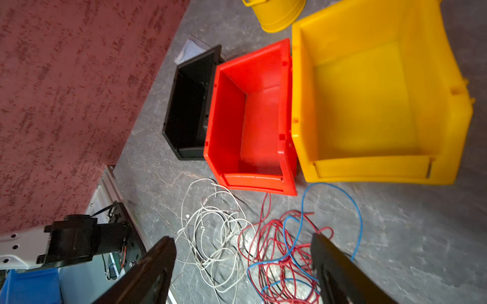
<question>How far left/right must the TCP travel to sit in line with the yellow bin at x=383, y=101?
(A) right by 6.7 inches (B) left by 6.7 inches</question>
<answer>A</answer>
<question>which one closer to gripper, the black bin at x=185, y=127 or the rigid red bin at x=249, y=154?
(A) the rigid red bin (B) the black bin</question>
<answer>A</answer>
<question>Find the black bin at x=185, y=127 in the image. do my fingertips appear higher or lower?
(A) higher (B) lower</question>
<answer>B</answer>
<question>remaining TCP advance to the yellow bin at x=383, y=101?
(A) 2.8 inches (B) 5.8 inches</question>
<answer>B</answer>
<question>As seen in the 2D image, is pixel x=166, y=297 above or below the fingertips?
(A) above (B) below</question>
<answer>B</answer>
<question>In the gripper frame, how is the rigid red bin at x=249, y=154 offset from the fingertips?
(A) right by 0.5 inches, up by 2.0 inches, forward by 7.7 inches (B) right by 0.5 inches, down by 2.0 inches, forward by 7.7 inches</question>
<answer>B</answer>
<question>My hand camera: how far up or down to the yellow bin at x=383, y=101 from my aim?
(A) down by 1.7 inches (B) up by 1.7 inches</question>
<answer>B</answer>
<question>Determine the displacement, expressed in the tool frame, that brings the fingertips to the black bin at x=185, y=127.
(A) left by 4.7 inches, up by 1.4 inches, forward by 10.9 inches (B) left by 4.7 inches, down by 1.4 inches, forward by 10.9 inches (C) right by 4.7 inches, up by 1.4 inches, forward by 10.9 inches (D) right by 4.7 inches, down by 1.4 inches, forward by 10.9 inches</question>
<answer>B</answer>
